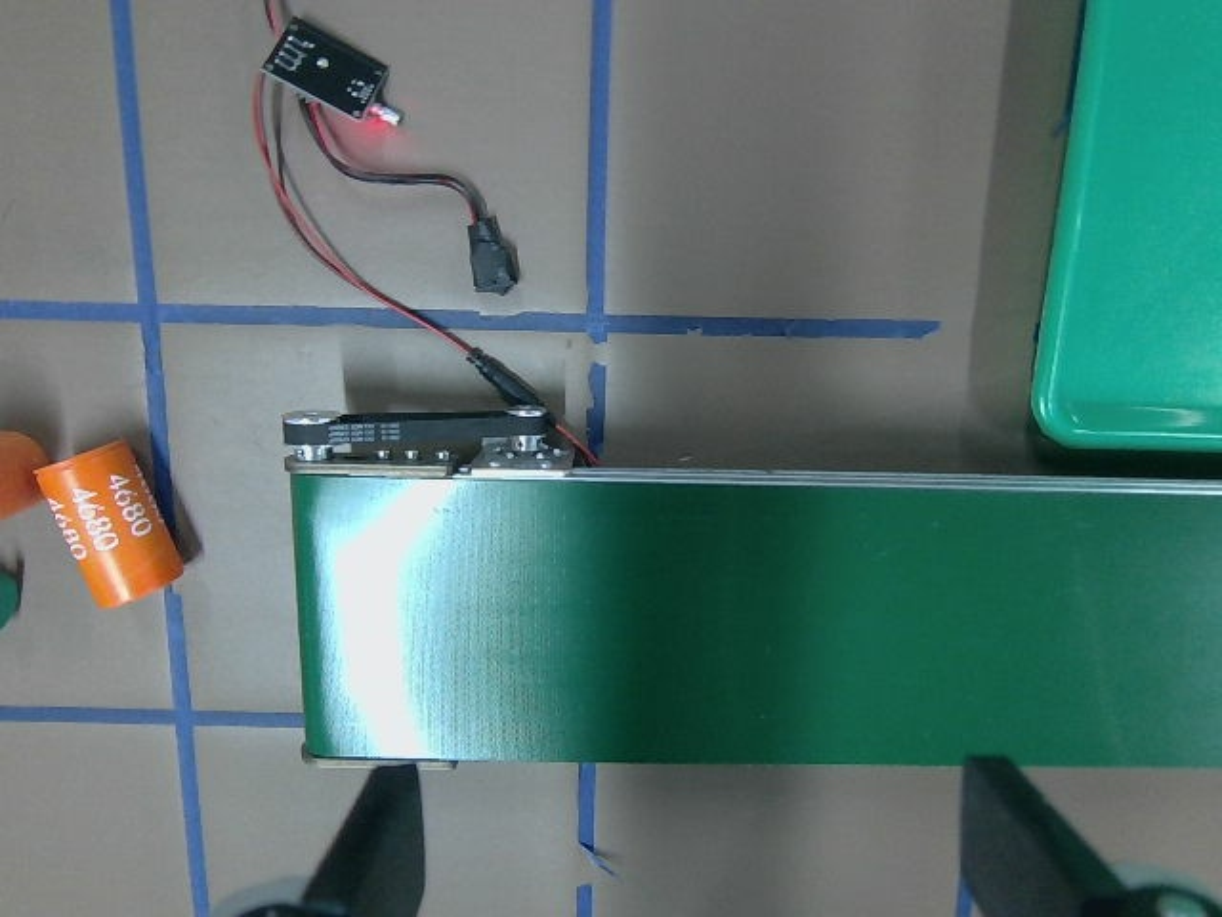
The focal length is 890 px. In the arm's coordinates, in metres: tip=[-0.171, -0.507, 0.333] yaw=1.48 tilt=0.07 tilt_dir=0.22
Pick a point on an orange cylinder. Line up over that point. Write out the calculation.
Orange cylinder: pixel (100, 497)
Going straight down, the gripper lands at: (632, 480)
Gap right in the picture ≈ -0.272 m
Gap up in the picture ≈ -0.009 m
Picture right, in the arm's axes = (cos(yaw), sin(yaw)) = (cos(1.48), sin(1.48)) = (0.091, 0.996)
Picture up, in the arm's axes = (-sin(yaw), cos(yaw)) = (-0.996, 0.091)
Move = gap right · picture right + gap up · picture up = -0.272 · (0.091, 0.996) + (-0.009) · (-0.996, 0.091) = (-0.016, -0.272) m
New position = tip + move = (-0.171, -0.507) + (-0.016, -0.272) = (-0.187, -0.779) m
Length of the move = √((-0.016)² + (-0.272)²) = 0.272 m
Lined up to begin with (within 0.02 m)? 0.272 ≥ 0.02, so no
